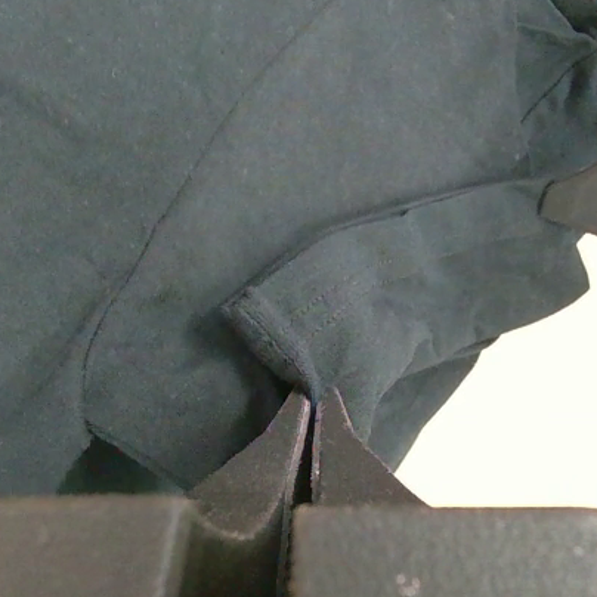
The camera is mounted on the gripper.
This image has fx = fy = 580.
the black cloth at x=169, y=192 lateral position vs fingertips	left 4.0 centimeters
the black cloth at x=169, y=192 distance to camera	15.7 centimeters
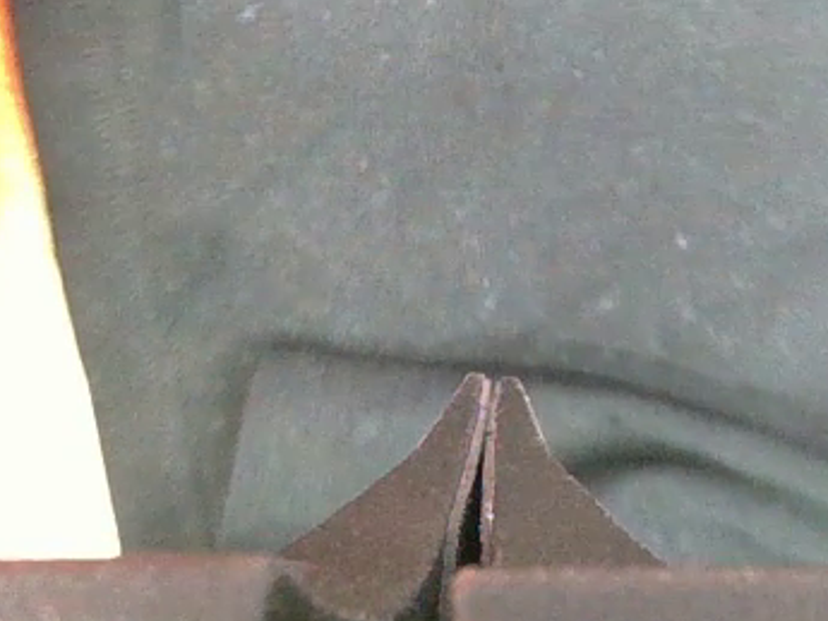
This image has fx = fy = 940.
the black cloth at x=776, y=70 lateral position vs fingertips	right 6.4 centimeters
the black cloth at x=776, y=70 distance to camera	22.0 centimeters
